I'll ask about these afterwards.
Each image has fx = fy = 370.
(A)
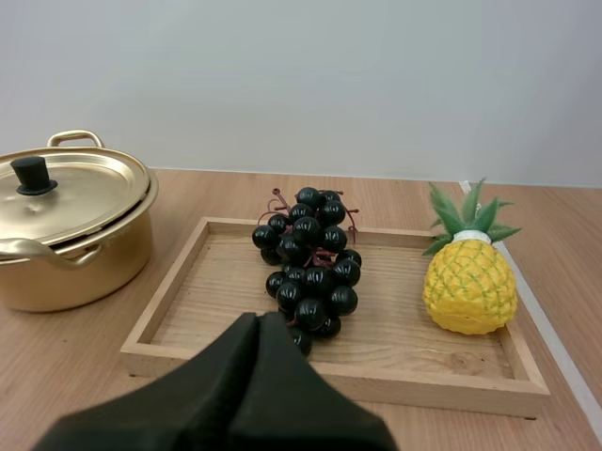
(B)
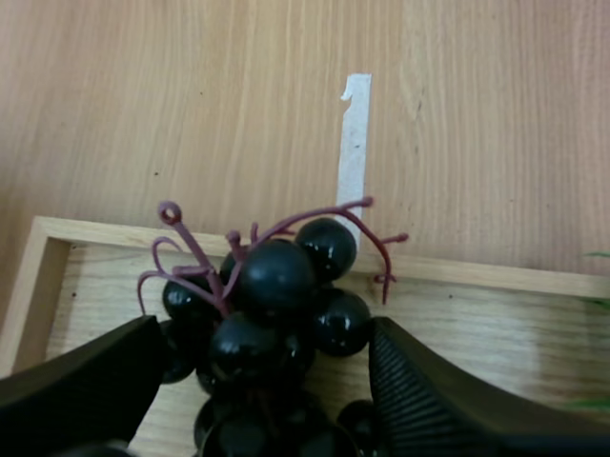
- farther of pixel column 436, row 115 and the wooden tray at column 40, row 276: Pixel column 436, row 115
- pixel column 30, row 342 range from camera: 14.7 cm
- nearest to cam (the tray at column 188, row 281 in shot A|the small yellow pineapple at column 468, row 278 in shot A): The small yellow pineapple
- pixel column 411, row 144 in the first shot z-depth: 44.5 cm
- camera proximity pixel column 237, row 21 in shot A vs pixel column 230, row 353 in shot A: Pixel column 230, row 353 in shot A
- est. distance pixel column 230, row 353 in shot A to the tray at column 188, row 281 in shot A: 23.8 cm
